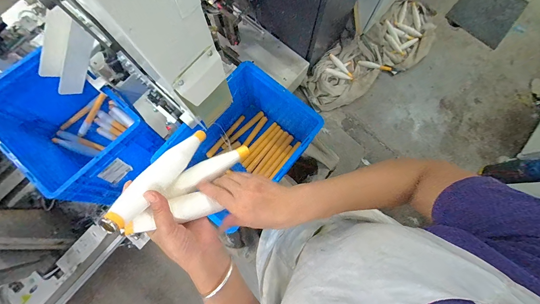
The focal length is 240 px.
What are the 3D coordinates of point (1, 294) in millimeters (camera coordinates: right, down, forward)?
(-1137, 604, 1039)

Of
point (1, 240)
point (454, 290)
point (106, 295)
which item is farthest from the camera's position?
point (106, 295)

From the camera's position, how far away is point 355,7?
4.425ft

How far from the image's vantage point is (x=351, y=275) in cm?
28.7

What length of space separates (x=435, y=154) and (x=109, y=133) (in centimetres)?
170.0

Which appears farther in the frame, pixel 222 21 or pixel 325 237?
pixel 222 21

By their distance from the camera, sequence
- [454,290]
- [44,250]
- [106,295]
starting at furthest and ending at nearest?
[106,295] → [44,250] → [454,290]

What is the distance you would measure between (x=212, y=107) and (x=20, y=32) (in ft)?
2.707

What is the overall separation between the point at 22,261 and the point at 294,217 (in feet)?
4.367

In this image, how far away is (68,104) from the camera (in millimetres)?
957

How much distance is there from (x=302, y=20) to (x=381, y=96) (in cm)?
68.7

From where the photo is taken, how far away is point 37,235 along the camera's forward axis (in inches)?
42.80

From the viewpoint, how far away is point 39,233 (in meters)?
1.101

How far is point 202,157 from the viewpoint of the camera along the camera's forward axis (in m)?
0.884

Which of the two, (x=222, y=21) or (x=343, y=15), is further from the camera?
(x=343, y=15)

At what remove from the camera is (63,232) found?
1.200 m

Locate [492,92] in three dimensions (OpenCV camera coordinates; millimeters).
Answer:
(1386, -370, 1510)

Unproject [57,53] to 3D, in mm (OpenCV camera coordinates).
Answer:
(-585, -272, 676)

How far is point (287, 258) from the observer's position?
1.467 ft

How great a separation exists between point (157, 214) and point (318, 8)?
3.509ft

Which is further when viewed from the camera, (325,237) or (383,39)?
(383,39)

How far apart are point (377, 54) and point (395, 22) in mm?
306

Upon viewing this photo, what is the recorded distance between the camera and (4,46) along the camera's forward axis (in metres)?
0.843
